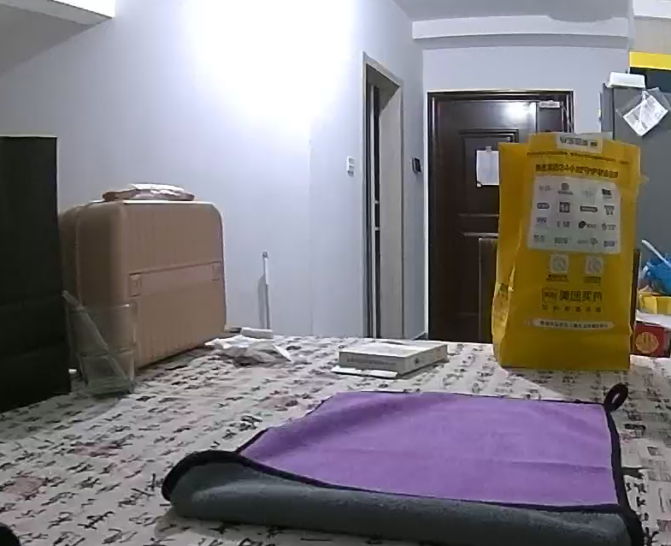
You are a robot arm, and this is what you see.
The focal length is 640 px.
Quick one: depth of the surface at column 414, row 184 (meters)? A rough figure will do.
4.96
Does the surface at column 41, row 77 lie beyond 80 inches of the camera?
yes
